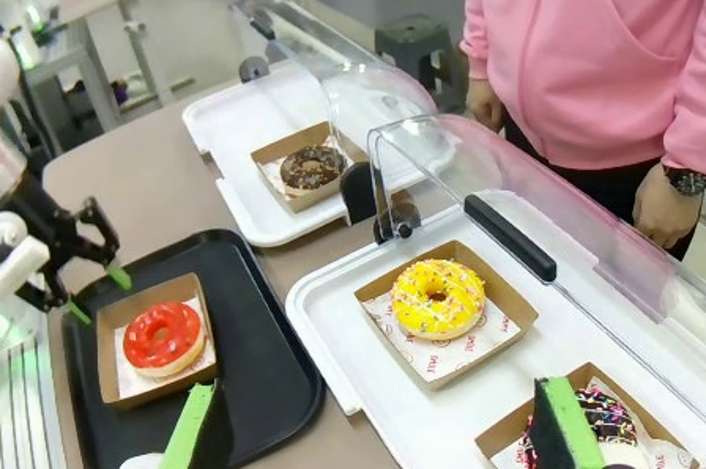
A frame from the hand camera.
* **camera range to the chocolate donut at pixel column 309, row 169 (centimeters):** 74.2
* **width of the chocolate donut at pixel column 309, row 169 (centimeters):** 8.8
* **estimated depth of the black tray at pixel column 274, row 386 (centimeters):** 53.8
